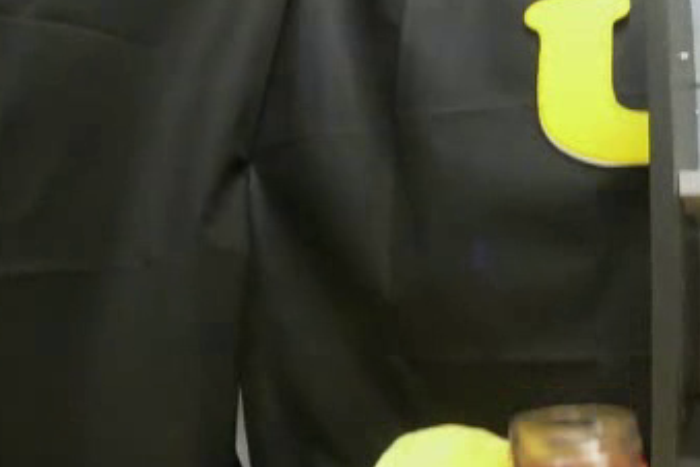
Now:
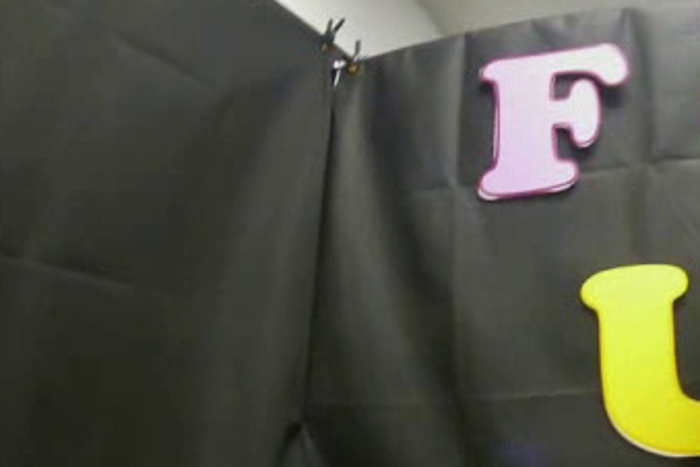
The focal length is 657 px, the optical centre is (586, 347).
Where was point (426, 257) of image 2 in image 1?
[381, 2]
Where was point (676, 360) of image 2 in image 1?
[613, 74]
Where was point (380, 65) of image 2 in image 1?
out of view
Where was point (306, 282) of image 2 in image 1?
[269, 40]
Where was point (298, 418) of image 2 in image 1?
[245, 154]
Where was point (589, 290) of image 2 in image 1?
[533, 14]
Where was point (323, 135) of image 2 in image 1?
out of view
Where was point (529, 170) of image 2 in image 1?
out of view
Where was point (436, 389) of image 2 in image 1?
[378, 119]
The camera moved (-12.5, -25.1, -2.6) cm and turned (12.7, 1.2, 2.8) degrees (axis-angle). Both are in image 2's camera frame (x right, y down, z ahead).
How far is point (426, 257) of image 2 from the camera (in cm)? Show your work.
Same point in image 1: (381, 2)
Lens distortion: too large to triangulate
Depth by eye ~ 108.3 cm
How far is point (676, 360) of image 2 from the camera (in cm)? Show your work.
Same point in image 1: (613, 74)
Lens distortion: too large to triangulate
Depth by eye ~ 94.4 cm
